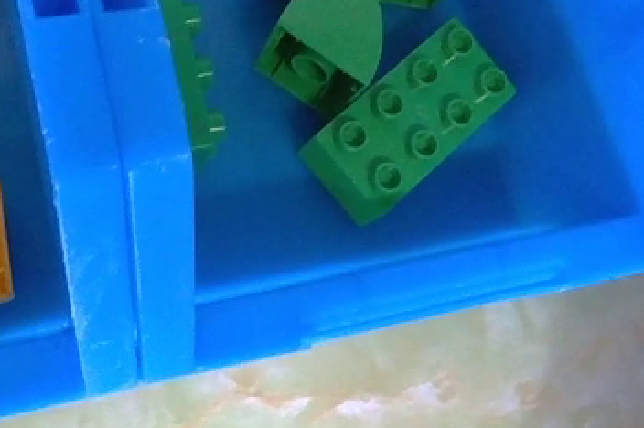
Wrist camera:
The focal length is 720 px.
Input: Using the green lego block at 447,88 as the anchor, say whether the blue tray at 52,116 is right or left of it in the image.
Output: Left
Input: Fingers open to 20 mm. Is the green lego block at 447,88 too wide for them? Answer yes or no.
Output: Yes
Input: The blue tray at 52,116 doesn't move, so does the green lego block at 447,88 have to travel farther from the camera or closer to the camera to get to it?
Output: Closer
